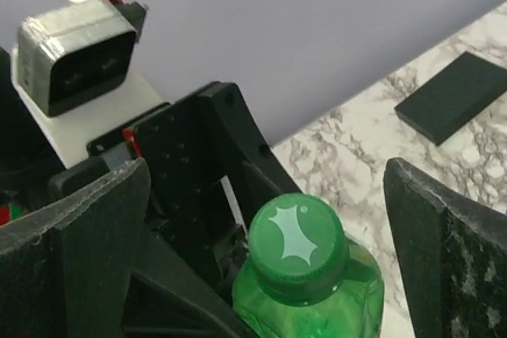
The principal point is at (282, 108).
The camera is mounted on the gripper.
With axes x right, y down, z forward, give the vector in inches that goes from the camera to the green bottle. -> [0.3, 2.1, 5.3]
From the gripper camera's point of view, where exactly is the black rectangle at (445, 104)? Please answer with x, y, z in inches using the axes x right, y down, z forward. -> [9.9, -0.2, 27.7]
